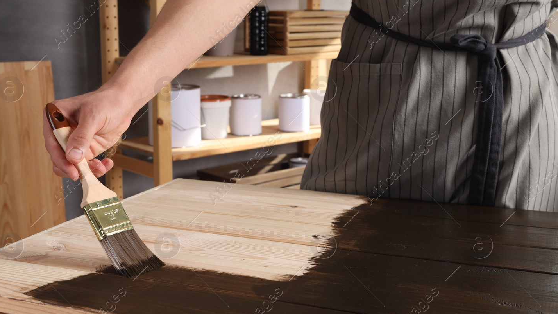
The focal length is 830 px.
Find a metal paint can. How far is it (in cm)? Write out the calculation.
Location: (183, 116)
Opposite edges: (178, 146), (188, 85)
Size in the image = √((188 - 178)² + (146 - 85)²) = 62 px
Real size ≈ 18.7 cm
Depth = focal length × real size / size in the image = 830 × 18.7 / 62 = 250.3 cm
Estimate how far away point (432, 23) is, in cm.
162.7
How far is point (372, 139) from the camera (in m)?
1.671
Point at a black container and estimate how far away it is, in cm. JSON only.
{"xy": [259, 29], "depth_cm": 268.6}
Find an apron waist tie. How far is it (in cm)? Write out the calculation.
Location: (487, 105)
Opposite edges: (451, 38), (494, 203)
Size in the image = √((494 - 451)² + (203 - 38)²) = 171 px
Real size ≈ 33.0 cm
Depth = focal length × real size / size in the image = 830 × 33.0 / 171 = 160.2 cm
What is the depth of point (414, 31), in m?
1.640
